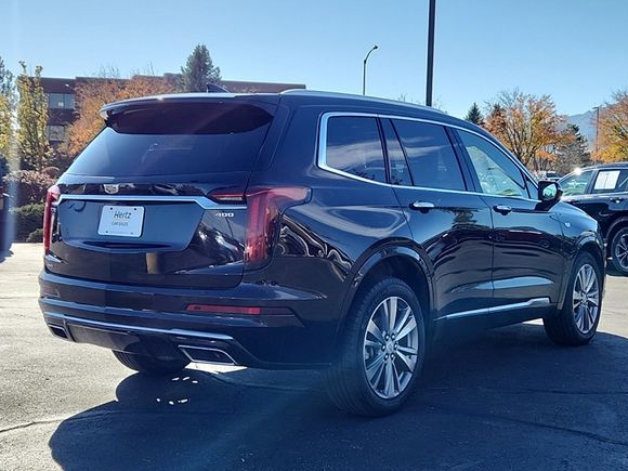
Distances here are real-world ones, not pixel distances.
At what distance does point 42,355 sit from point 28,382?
73cm

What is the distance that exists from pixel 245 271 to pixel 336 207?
0.64m

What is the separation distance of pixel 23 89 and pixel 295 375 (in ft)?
130

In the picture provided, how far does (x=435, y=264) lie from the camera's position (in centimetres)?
439

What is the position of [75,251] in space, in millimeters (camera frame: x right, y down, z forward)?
(-1308, 89, 3869)

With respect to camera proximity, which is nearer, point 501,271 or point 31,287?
point 501,271

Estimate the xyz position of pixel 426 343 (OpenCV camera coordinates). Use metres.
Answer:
(0.72, 0.70, 4.51)

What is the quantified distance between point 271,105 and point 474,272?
194 centimetres

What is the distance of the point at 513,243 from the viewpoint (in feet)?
17.2

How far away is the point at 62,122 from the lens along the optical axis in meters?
67.2

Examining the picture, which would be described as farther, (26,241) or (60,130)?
(60,130)

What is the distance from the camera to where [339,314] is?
372cm

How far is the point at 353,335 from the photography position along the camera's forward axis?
3809mm

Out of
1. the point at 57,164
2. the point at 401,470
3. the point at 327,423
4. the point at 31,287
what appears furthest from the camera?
the point at 57,164

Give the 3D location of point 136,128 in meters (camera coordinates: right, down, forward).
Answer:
(-1.01, -0.61, 4.03)

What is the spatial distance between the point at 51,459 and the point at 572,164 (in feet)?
233

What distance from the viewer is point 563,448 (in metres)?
3.65

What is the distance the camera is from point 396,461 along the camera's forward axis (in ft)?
11.3

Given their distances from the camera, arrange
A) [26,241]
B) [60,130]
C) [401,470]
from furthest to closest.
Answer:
[60,130]
[26,241]
[401,470]

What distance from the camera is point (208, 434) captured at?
381 centimetres

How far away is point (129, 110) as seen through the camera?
4093 mm

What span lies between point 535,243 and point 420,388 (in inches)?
62.9
